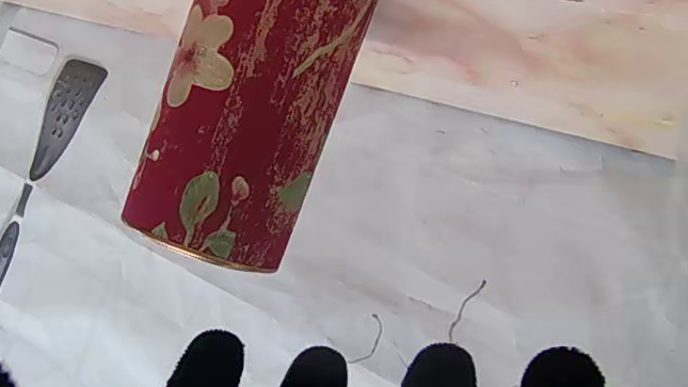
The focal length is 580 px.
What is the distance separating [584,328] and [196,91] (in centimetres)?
36.4

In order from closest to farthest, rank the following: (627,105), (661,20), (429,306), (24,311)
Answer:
(661,20) < (627,105) < (429,306) < (24,311)

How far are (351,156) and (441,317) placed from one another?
0.584 feet

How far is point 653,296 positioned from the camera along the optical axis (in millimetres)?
489

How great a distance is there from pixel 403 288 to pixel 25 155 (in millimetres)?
518

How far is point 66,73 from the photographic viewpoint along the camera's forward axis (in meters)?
0.722

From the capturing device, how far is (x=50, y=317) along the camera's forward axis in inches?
25.42

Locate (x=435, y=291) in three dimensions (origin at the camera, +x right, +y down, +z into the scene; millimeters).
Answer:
(78, 87, 532)

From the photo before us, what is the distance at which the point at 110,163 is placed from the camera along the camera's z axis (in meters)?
0.664

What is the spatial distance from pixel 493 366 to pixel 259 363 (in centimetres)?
21.2

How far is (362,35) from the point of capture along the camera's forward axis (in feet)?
1.128

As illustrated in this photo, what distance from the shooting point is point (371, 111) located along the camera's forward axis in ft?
1.966

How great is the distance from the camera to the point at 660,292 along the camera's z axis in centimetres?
48.8

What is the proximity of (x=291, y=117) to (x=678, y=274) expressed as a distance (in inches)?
13.62

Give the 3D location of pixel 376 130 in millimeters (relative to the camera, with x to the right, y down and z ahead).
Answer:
(28, -61, 593)

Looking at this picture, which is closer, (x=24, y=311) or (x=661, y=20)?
(x=661, y=20)

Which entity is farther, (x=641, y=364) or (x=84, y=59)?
(x=84, y=59)

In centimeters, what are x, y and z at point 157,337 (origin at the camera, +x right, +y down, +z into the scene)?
(-20.2, 15.6, 59.9)

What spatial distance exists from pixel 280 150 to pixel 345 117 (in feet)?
0.986

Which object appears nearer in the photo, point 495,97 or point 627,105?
point 627,105

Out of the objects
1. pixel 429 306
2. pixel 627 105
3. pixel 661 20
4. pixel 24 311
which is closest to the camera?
pixel 661 20

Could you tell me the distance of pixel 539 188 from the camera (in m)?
0.536

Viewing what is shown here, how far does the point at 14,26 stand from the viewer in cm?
77.9
